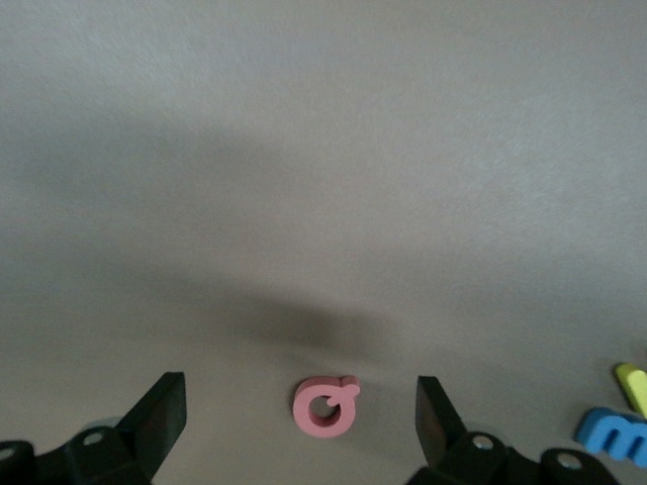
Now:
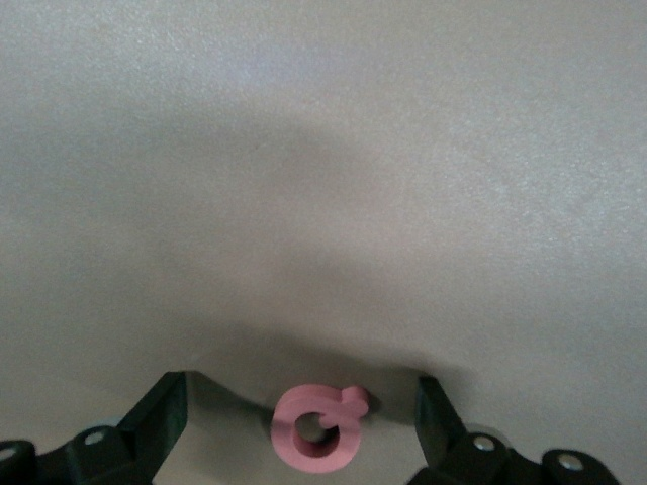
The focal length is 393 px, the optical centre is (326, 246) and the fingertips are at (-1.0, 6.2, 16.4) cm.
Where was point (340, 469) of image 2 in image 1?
[342, 434]
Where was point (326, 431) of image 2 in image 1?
[331, 407]
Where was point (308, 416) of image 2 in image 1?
[318, 398]
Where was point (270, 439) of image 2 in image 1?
[291, 416]
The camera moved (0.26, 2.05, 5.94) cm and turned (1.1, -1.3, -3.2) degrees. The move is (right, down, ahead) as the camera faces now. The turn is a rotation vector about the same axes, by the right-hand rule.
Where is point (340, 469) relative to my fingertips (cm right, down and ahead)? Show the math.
Same point in image 1: (342, 434)
Lens distortion: small
Without the rotation = (342, 434) rotated by (-1.1, 1.3, 3.2) degrees = (340, 444)
Parallax in y = 444 - 469 = -25 px
Pixels from centre = 444 - 246 = 198 px
Depth = (focal length × move down - pixels from centre × move ahead) / parallax = (393 × 2.05 - 198 × 5.94) / (-25) = (805.65 - 1176.12) / (-25) = -370.47 / (-25) = 14.8 cm
Right of the camera = (x - centre x) × depth / focal length = (340 - 326) × 14.8 / 393 = 0.5 cm
Down from the camera = (y - centre y) × depth / focal length = (469 - 246) × 14.8 / 393 = 8.4 cm
From the fingertips = (right, down, depth) - fingertips = (0.5, 8.4, 14.8) - (-1.0, 6.2, 16.4) = (1.5, 2.2, -1.6) cm
Between the fingers? no
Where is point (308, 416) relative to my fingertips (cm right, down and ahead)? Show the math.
Same point in image 1: (318, 398)
Lens distortion: small
Without the rotation = (318, 398) rotated by (-1.1, 1.3, 3.2) degrees = (318, 406)
Parallax in x = 318 - 308 = 10 px
Pixels from centre = 318 - 326 = -8 px
Depth = (focal length × move right - pixels from centre × move ahead) / parallax = (393 × 0.26 - (-8) × 5.94) / 10 = (102.18 - (-47.52)) / 10 = 149.7 / 10 = 15.0 cm
Right of the camera = (x - centre x) × depth / focal length = (308 - 326) × 15.0 / 393 = -0.7 cm
Down from the camera = (y - centre y) × depth / focal length = (416 - 246) × 15.0 / 393 = 6.5 cm
From the fingertips = (right, down, depth) - fingertips = (-0.7, 6.5, 15.0) - (-1.0, 6.2, 16.4) = (0.3, 0.3, -1.4) cm
Between the fingers? yes
